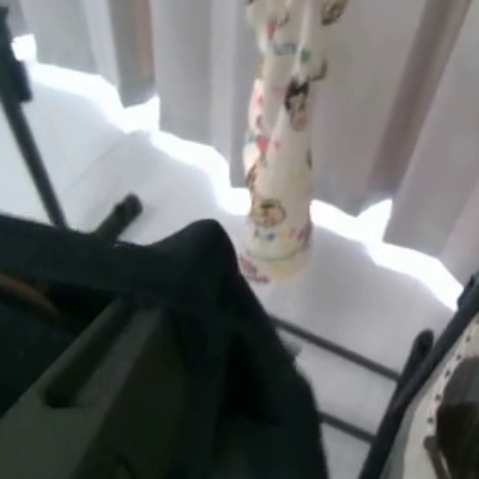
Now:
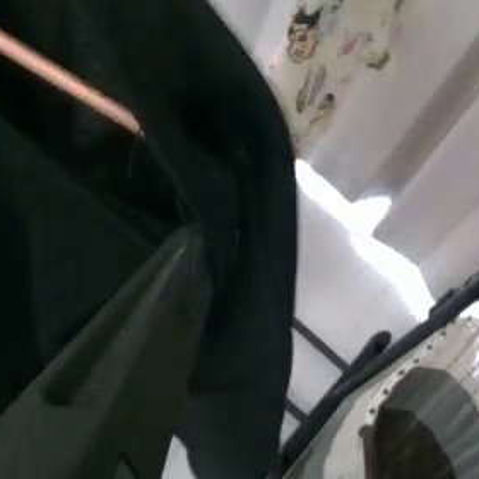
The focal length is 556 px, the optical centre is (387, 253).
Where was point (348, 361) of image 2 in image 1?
[399, 371]
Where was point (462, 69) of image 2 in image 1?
[418, 54]
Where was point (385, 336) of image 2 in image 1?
[427, 334]
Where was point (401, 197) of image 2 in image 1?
[400, 195]
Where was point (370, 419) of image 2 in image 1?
[430, 429]
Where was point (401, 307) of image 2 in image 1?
[433, 300]
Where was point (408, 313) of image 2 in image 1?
[442, 306]
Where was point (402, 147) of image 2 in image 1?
[386, 148]
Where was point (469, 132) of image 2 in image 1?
[445, 113]
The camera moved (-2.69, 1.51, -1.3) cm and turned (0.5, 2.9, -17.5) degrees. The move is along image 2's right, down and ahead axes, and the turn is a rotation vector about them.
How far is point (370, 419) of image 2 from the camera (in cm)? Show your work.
Same point in image 1: (430, 429)
Lens distortion: small
Without the rotation = (430, 429) rotated by (-0.5, -2.9, 17.5) degrees = (347, 435)
Parallax in x = 347 - 370 = -23 px
Pixels from centre = 347 - 387 = -40 px
Depth = (focal length · move right - pixels from centre · move ahead) / parallax = (556 · (-2.69) - (-40) · (-1.3)) / (-23) = (-1495.64 - 52) / (-23) = -1547.64 / (-23) = 67.3 cm
